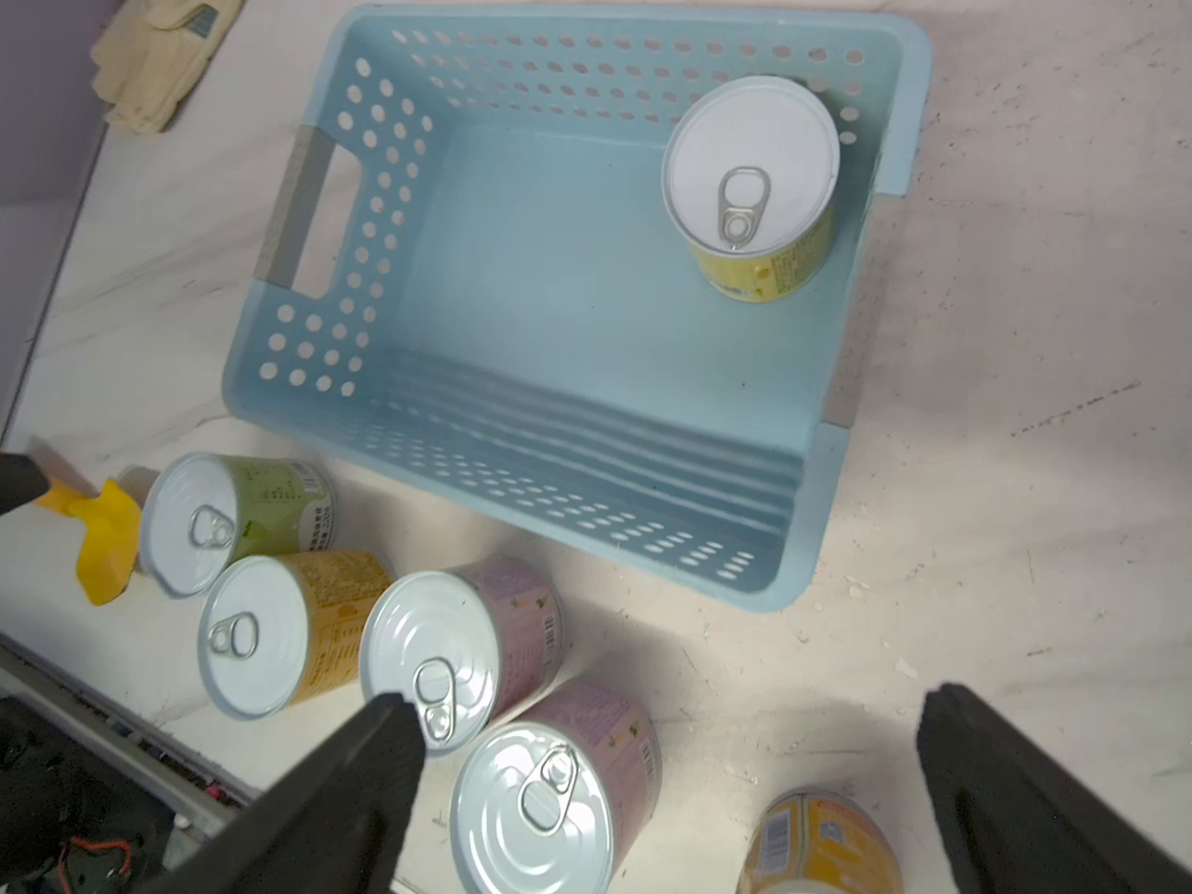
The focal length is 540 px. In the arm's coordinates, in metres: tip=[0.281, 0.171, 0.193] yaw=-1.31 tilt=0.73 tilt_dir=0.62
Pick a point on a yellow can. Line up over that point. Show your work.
Yellow can: pixel (751, 159)
Where the gripper would land: (777, 600)
Error right in the image ≈ 0.002 m
Error up in the image ≈ 0.175 m
Image right, in the arm's axes = (cos(yaw), sin(yaw)) = (cos(-1.31), sin(-1.31)) = (0.258, -0.966)
Image up, in the arm's axes = (-sin(yaw), cos(yaw)) = (0.966, 0.258)
Move = error right × image right + error up × image up = 0.002 × (0.258, -0.966) + 0.175 × (0.966, 0.258) = (0.170, 0.043) m
Target = tip + move = (0.281, 0.171) + (0.170, 0.043) = (0.451, 0.214) m
Length of the move = √(0.170² + 0.043²) = 0.175 m
Lined up already (within 0.02 m)? 0.175 ≥ 0.02, so no
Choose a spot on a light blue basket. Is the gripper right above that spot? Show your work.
Light blue basket: pixel (522, 359)
Where the gripper would land: (777, 600)
Error right in the image ≈ -0.144 m
Error up in the image ≈ 0.122 m
Image right, in the arm's axes = (cos(yaw), sin(yaw)) = (cos(-1.31), sin(-1.31)) = (0.258, -0.966)
Image up, in the arm's axes = (-sin(yaw), cos(yaw)) = (0.966, 0.258)
Move = error right × image right + error up × image up = -0.144 × (0.258, -0.966) + 0.122 × (0.966, 0.258) = (0.081, 0.171) m
Target = tip + move = (0.281, 0.171) + (0.081, 0.171) = (0.362, 0.342) m
Length of the move = √(0.081² + 0.171²) = 0.189 m
Lined up (within 0.02 m)? 0.189 ≥ 0.02, so no
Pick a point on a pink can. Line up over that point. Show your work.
Pink can: pixel (463, 633)
Where the gripper would land: (777, 600)
Error right in the image ≈ -0.133 m
Error up in the image ≈ -0.012 m
Image right, in the arm's axes = (cos(yaw), sin(yaw)) = (cos(-1.31), sin(-1.31)) = (0.258, -0.966)
Image up, in the arm's axes = (-sin(yaw), cos(yaw)) = (0.966, 0.258)
Move = error right × image right + error up × image up = -0.133 × (0.258, -0.966) + (-0.012) × (0.966, 0.258) = (-0.046, 0.125) m
Target = tip + move = (0.281, 0.171) + (-0.046, 0.125) = (0.235, 0.296) m
Length of the move = √((-0.046)² + 0.125²) = 0.133 m
Lined up already (within 0.02 m)? 0.133 ≥ 0.02, so no
